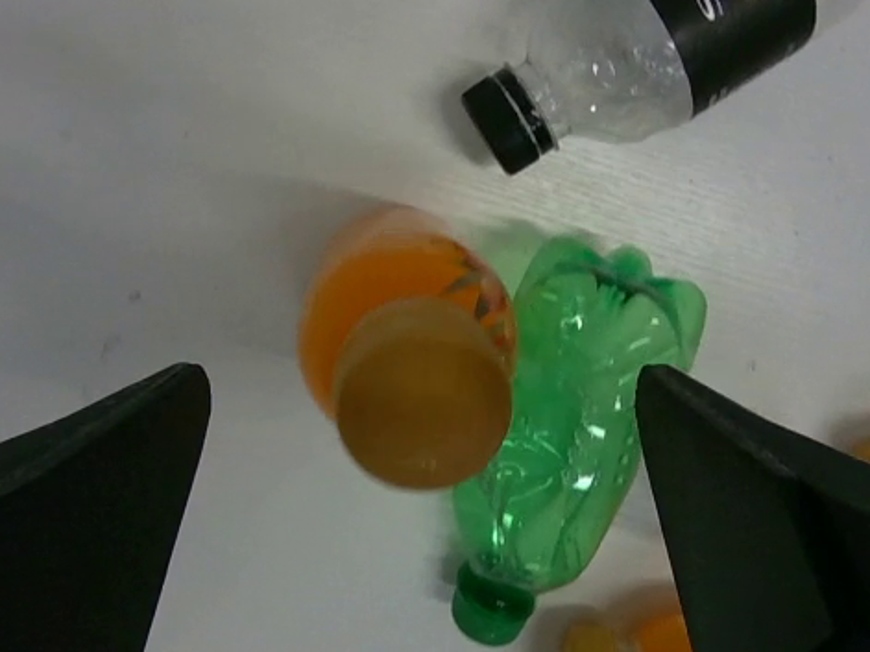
Operator: What's the grasp width for the black cap seen at (499, 104) (cm)?
Robot: 1.8 centimeters
Operator: Straight-line distance, the black cap seen at (499, 104) to the green bottle seen at (597, 318) (cm)?
Robot: 7.2 centimeters
Operator: Figure out the length of the black cap seen at (499, 104). I need it in cm.
Robot: 3.0 centimeters
